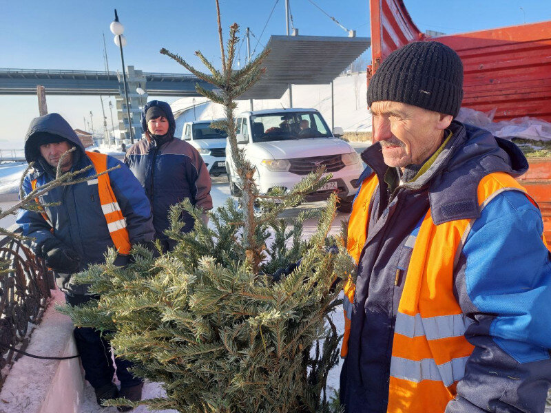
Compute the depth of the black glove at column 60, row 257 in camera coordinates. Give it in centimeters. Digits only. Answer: 234.6
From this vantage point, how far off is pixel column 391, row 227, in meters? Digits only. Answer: 1.526
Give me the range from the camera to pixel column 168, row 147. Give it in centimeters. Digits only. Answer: 350.1
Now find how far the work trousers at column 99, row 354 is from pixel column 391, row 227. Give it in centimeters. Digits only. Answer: 185.1
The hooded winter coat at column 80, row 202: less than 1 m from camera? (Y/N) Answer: N
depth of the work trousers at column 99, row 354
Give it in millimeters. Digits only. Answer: 2566
